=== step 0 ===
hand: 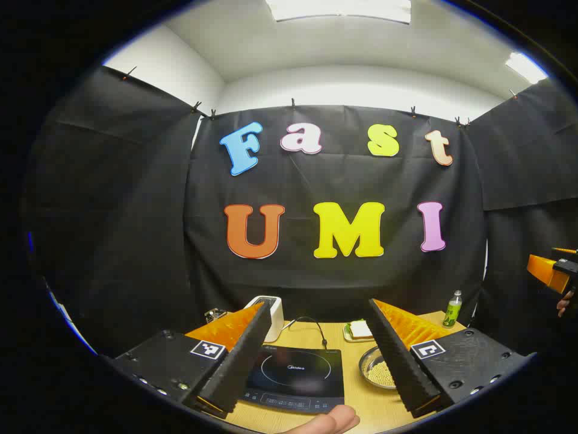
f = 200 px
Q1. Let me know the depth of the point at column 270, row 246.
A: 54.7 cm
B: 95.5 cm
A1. B

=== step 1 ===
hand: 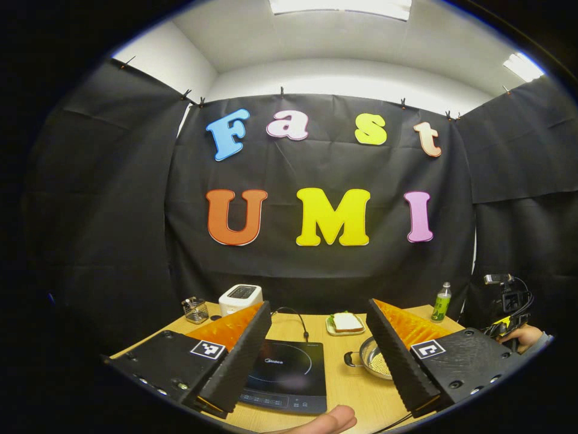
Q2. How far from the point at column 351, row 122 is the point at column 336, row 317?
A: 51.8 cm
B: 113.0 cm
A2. B

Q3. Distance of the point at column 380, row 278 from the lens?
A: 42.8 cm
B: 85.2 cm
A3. B

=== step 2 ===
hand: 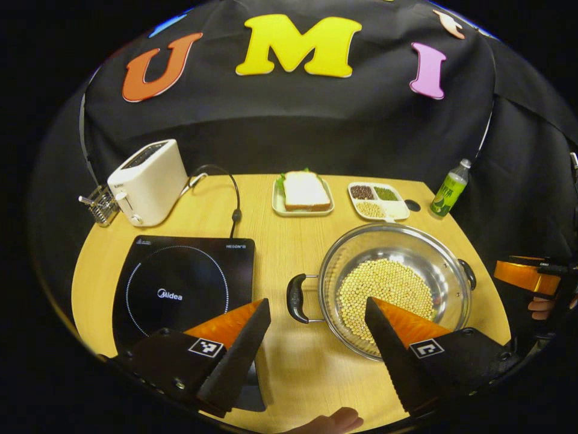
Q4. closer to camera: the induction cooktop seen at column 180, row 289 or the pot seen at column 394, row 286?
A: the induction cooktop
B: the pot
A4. A

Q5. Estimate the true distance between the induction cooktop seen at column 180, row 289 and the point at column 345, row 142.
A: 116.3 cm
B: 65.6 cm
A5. B

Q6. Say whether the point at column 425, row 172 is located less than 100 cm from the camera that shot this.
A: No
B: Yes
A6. B

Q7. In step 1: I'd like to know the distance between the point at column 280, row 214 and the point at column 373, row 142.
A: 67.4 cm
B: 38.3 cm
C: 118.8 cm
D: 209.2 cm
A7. A

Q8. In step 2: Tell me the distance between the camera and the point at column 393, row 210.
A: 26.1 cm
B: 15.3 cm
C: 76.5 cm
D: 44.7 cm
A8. D

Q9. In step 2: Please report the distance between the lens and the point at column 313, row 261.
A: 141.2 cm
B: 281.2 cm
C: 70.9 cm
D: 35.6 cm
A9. D

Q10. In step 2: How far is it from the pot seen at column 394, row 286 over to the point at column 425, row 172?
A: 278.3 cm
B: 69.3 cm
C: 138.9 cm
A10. B

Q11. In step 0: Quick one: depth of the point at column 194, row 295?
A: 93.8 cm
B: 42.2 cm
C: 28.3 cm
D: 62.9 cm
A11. A

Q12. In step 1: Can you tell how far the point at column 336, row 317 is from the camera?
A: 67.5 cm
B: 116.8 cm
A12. A

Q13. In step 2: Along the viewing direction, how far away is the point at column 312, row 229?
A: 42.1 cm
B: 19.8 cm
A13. A

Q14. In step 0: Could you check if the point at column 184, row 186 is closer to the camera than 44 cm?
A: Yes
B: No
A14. B

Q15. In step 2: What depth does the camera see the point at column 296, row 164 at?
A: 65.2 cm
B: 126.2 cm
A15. A

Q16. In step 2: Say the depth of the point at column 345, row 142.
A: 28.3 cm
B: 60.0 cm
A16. B

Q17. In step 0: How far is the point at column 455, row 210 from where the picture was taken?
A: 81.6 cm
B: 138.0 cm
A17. A

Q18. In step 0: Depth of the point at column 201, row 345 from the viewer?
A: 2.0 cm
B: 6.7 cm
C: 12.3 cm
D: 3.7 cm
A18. B

